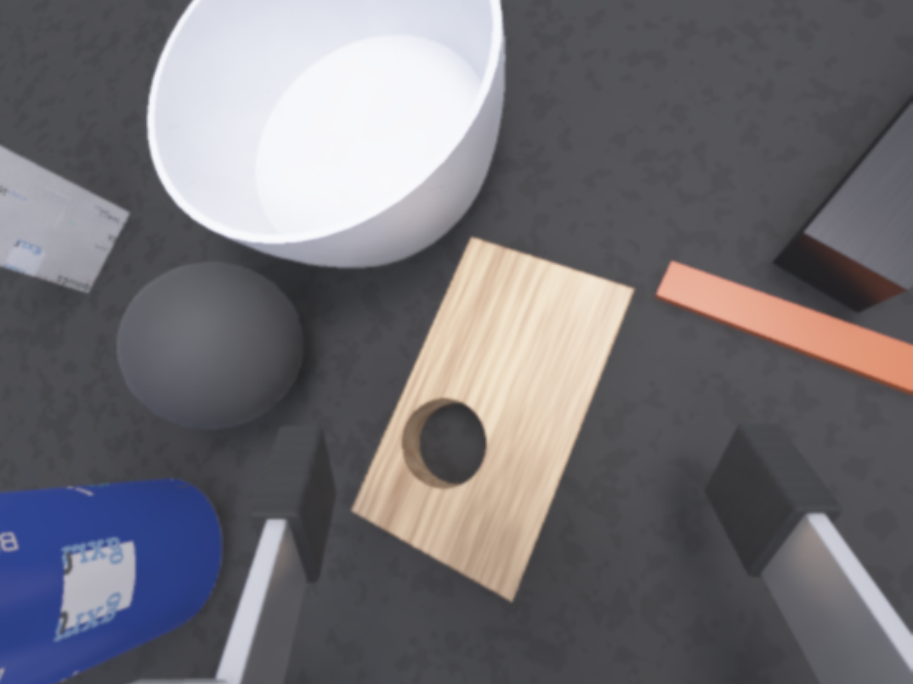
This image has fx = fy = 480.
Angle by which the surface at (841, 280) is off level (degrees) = 90
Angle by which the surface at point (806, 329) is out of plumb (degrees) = 90
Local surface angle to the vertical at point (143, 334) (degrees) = 83
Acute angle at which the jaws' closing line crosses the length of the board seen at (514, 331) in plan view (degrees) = 65
